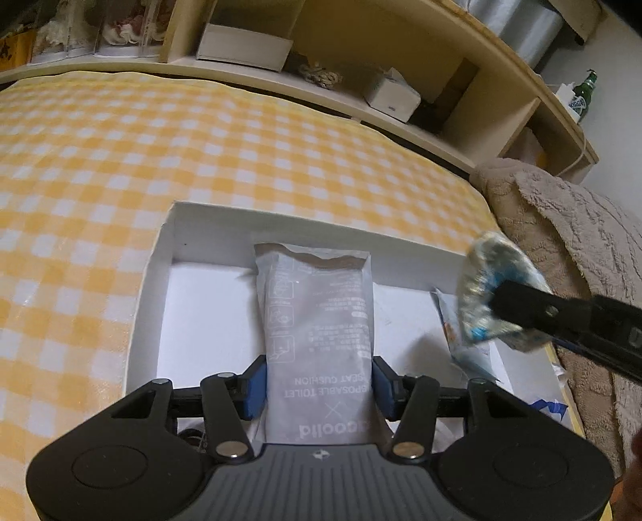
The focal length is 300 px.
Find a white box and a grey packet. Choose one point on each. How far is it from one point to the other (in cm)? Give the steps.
White box: pixel (161, 249), depth ≈ 14.9 cm
Grey packet: pixel (317, 321), depth ≈ 15.7 cm
Offset in the image plane ≈ 9.6 cm
Depth offset = 15.7 - 14.9 = 0.8 cm
Straight-line distance = √(offset in the image plane² + depth offset²) = √(9.6² + 0.8²) = 9.6 cm
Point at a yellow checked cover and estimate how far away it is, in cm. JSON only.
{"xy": [120, 140], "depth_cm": 23.1}
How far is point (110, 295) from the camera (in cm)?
16.0
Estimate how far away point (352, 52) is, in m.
0.545
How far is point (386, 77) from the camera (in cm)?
48.7
